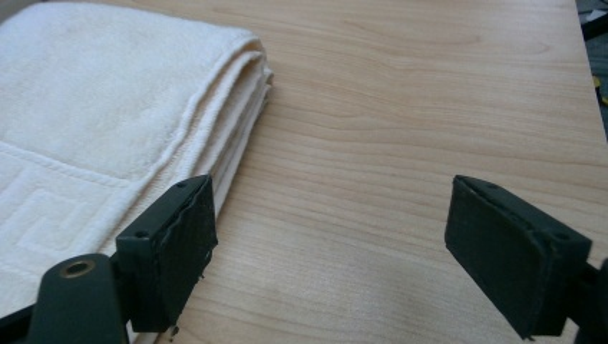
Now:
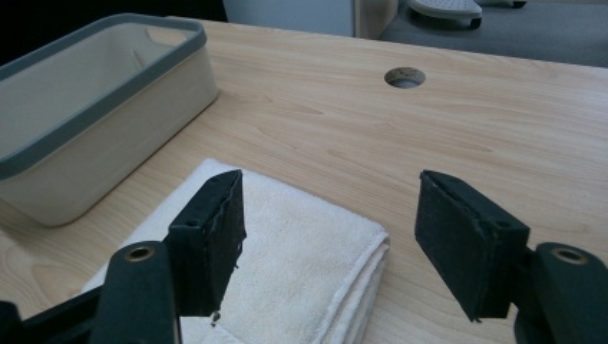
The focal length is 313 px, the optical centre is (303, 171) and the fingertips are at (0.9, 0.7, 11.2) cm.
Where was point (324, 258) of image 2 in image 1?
[179, 68]
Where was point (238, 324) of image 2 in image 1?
[65, 147]
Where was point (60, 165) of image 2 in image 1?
out of view
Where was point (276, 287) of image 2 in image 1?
[119, 107]
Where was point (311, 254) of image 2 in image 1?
[164, 66]
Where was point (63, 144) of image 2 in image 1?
out of view
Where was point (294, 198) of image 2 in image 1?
[145, 18]
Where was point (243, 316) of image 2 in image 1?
[72, 137]
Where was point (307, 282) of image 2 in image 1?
[160, 97]
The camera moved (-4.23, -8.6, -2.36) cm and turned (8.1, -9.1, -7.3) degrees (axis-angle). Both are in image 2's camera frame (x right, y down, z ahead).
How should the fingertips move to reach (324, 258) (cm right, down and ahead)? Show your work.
Match in image 1: (179, 68)
Lens distortion: small
With the camera's turn undone = (179, 68) rotated by (-8.1, 9.1, 7.3) degrees = (247, 108)
Parallax in y = 108 - 258 = -150 px
Pixels from centre = 108 - 171 = -63 px
Depth = (focal length * move down - pixels from centre * move ahead) / parallax = (313 * (-8.6) - (-63) * (-2.36)) / (-150) = (-2691.8 - 148.68) / (-150) = -2840.48 / (-150) = 18.9 cm
Right of the camera = (x - centre x) * depth / focal length = (324 - 303) * 18.9 / 313 = 1.3 cm
Down from the camera = (y - centre y) * depth / focal length = (258 - 171) * 18.9 / 313 = 5.3 cm
Offset = (right, down, depth) - fingertips = (1.3, 5.3, 18.9) - (0.9, 0.7, 11.2) = (0.4, 4.6, 7.7) cm
Between the fingers? no
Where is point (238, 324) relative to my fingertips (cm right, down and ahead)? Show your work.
Match in image 1: (65, 147)
Lens distortion: small
With the camera's turn undone = (65, 147) rotated by (-8.1, 9.1, 7.3) degrees = (138, 167)
Parallax in y = 167 - 324 = -157 px
Pixels from centre = 167 - 171 = -4 px
Depth = (focal length * move down - pixels from centre * move ahead) / parallax = (313 * (-8.6) - (-4) * (-2.36)) / (-157) = (-2691.8 - 9.44) / (-157) = -2701.24 / (-157) = 17.2 cm
Right of the camera = (x - centre x) * depth / focal length = (238 - 303) * 17.2 / 313 = -3.6 cm
Down from the camera = (y - centre y) * depth / focal length = (324 - 171) * 17.2 / 313 = 8.4 cm
Offset = (right, down, depth) - fingertips = (-3.6, 8.4, 17.2) - (0.9, 0.7, 11.2) = (-4.5, 7.7, 6.0) cm
Between the fingers? no
